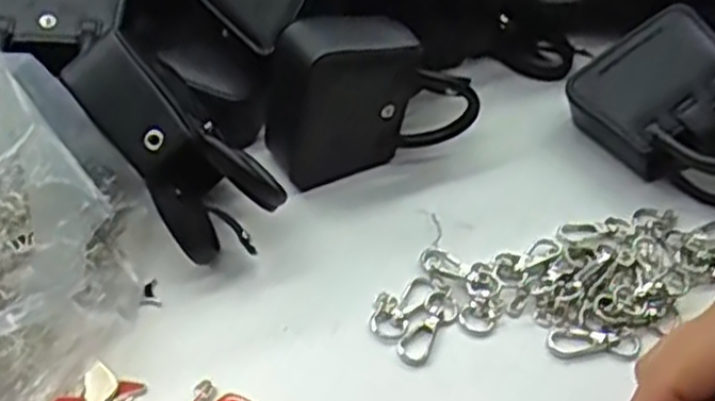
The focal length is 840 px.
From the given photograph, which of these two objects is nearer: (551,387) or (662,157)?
(551,387)

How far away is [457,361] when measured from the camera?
357 millimetres

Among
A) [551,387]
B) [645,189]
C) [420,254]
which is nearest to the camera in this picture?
[551,387]

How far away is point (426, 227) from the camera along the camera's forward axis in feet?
1.344

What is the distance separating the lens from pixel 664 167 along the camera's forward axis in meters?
0.432

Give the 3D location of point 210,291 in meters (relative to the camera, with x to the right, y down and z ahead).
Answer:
(-0.064, 0.040, 0.365)

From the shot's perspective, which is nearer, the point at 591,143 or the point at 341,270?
the point at 341,270

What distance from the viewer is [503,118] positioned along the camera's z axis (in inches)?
18.23

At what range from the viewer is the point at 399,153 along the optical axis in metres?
0.438

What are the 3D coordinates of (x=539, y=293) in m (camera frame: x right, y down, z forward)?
(0.081, 0.041, 0.377)

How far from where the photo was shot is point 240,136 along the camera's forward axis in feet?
1.460

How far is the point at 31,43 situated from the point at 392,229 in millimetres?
189

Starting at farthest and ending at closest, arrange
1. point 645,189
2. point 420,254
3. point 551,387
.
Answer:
point 645,189, point 420,254, point 551,387

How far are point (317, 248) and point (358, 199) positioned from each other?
38mm

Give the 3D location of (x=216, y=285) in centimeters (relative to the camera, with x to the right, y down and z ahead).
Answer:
(-6.2, 3.7, 36.8)

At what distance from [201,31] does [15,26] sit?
0.104 m

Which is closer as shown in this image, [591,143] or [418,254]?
[418,254]

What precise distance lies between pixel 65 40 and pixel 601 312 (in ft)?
0.893

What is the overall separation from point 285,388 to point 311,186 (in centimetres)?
11.6

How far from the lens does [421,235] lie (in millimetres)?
406

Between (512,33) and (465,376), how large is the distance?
20.6cm

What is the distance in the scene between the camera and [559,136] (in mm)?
477

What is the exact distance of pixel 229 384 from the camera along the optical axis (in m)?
0.335
